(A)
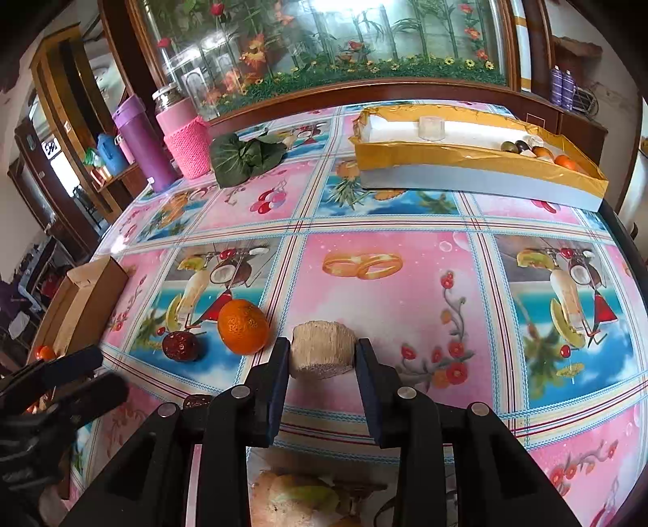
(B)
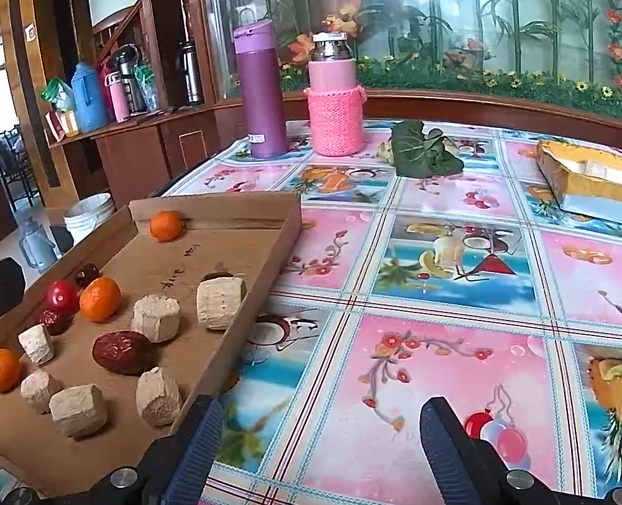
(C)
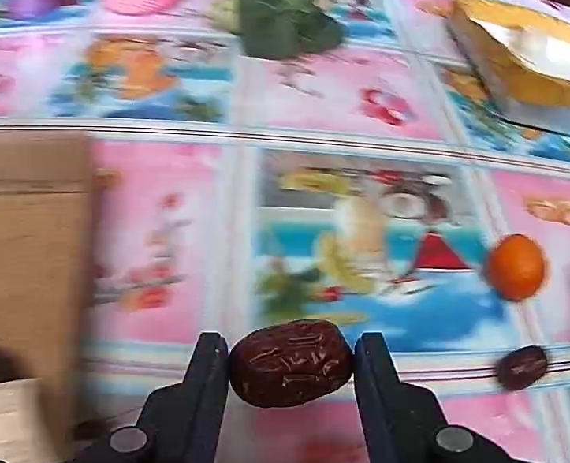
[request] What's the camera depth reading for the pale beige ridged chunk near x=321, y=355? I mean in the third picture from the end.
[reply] Approx. 106 mm.
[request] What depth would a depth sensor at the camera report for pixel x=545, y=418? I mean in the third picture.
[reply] Approx. 182 mm.
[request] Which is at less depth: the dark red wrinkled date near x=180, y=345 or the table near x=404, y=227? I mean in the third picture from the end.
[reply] The dark red wrinkled date.
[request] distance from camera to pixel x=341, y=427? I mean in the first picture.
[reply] Approx. 106 mm.
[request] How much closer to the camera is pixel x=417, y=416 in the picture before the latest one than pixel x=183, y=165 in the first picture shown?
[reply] 185 mm.
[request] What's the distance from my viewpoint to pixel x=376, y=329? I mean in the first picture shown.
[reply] Approx. 135 mm.
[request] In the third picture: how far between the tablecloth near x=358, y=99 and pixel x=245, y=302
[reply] Approx. 185 mm.
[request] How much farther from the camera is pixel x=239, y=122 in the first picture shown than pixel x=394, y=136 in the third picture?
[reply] 753 mm.
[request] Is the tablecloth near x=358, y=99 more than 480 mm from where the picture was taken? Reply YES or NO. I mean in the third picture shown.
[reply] NO.
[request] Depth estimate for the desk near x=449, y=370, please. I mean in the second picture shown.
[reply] Approx. 200 mm.
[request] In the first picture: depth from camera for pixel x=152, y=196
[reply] Approx. 418 mm.
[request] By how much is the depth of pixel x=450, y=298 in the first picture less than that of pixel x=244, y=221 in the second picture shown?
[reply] 238 mm.
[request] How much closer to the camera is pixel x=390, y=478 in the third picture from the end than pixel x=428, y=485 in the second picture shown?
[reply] 58 mm.
